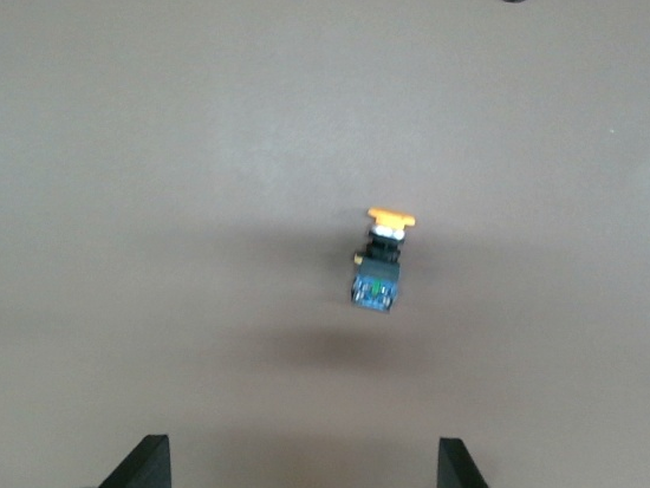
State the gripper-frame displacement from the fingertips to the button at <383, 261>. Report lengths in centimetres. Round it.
5 right, 5 up, 21 forward

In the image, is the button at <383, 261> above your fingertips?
yes

